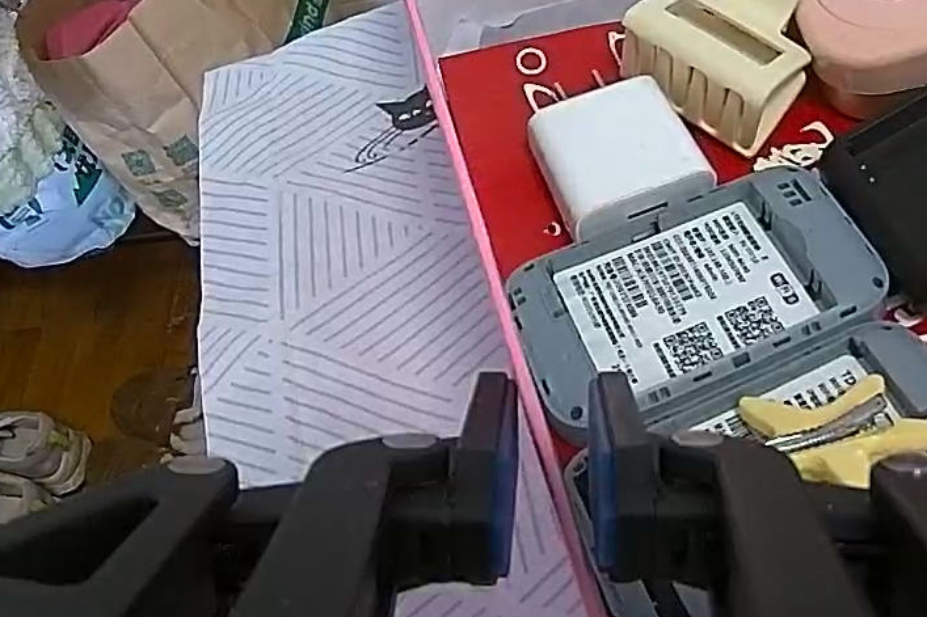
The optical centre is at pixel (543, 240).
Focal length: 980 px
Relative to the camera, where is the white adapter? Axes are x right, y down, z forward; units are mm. (21, -5, 279)
